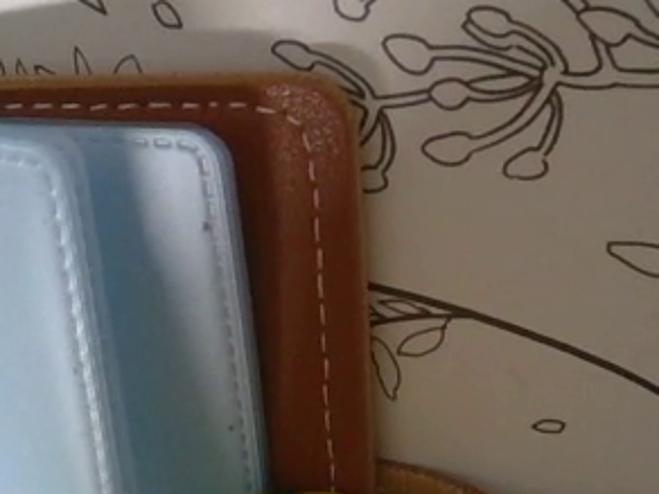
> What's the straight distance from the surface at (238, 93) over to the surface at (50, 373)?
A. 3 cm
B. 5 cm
A
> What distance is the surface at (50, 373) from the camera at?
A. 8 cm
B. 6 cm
A
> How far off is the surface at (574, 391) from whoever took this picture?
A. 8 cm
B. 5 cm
A
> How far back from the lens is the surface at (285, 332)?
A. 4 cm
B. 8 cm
B
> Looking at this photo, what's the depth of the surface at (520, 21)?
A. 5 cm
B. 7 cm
B
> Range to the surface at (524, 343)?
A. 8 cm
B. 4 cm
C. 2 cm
A
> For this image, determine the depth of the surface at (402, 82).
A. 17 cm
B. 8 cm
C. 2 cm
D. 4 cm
B
